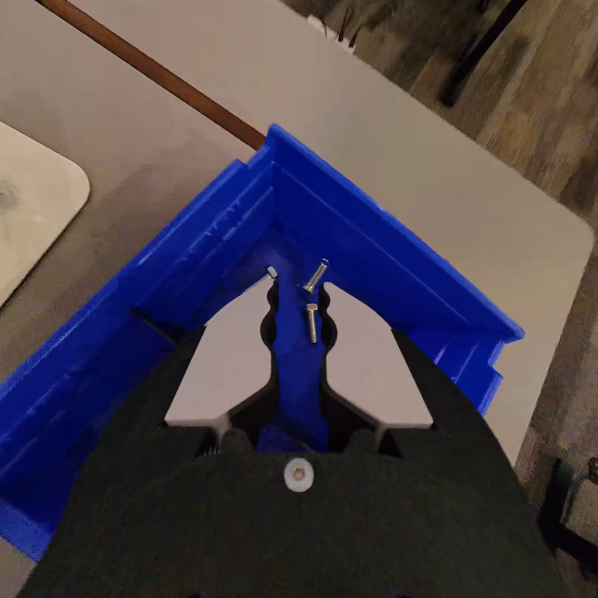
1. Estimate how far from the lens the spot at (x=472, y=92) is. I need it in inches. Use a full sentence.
The spot at (x=472, y=92) has a depth from the camera of 53.8 in.
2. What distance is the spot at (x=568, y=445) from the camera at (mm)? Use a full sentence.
The spot at (x=568, y=445) has a depth from the camera of 1150 mm.
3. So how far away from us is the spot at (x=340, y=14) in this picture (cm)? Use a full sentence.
The spot at (x=340, y=14) sits 129.8 cm from the camera.
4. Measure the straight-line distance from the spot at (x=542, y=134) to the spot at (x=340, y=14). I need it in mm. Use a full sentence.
As the crow flies, the spot at (x=542, y=134) to the spot at (x=340, y=14) is 1274 mm.
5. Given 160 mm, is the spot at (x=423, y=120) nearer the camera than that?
no
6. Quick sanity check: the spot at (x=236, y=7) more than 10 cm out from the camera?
yes
